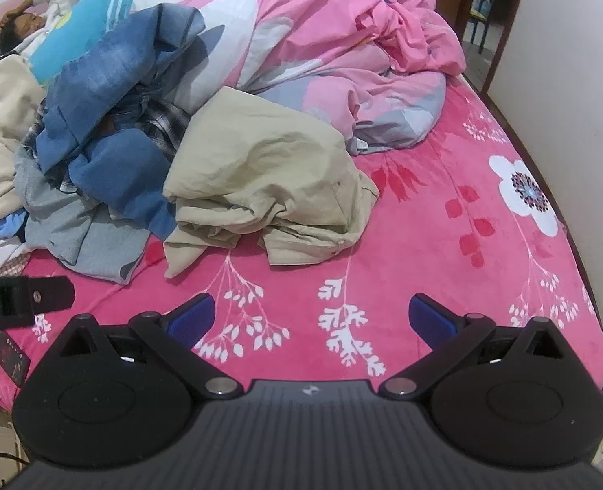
The pink floral blanket seen at (448,281) — depth (cm)? -> That's 48.1 cm.
Where along the depth axis is the spot at (354,351), counting from the camera (cm)? -> The spot at (354,351) sits about 42.0 cm away.
Is the pink duvet seen at (346,57) or the beige garment seen at (265,179) the nearer one? -> It's the beige garment.
What's the depth of the spot at (225,262) in this frame (cm)? -> Somewhere near 51.0 cm.
Give me the range from the camera to the spot at (379,355). (Unit: cm) -> Around 41.5 cm.
What's the camera's distance to the spot at (468,343) (cm)? -> Looks like 7.1 cm.
How far apart are the spot at (488,271) and the pink duvet seen at (346,57) in real space, point to point (cm)? -> ~54.9 cm
